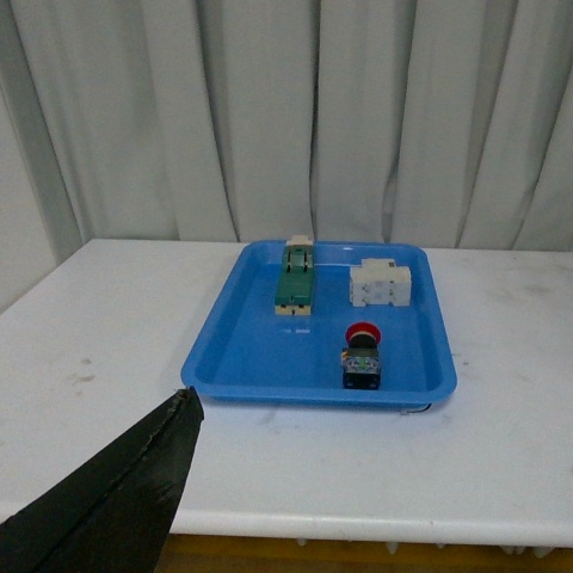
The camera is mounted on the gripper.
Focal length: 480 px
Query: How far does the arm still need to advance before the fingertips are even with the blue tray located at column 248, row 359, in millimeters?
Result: 335
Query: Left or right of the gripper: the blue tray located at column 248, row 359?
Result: left
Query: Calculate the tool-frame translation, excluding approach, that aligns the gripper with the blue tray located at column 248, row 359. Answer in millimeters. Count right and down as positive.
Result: [-110, 252]
